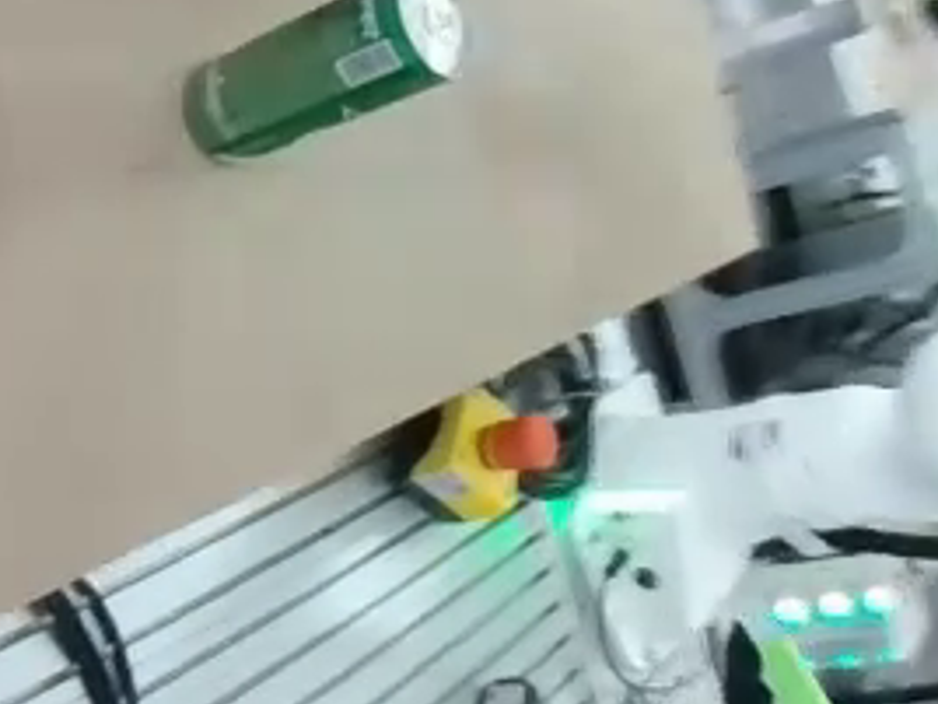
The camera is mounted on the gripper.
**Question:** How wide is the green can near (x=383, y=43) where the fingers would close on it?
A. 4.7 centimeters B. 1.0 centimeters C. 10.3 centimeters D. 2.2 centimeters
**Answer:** A

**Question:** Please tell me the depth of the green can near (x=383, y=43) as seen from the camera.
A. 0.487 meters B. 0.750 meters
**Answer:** A

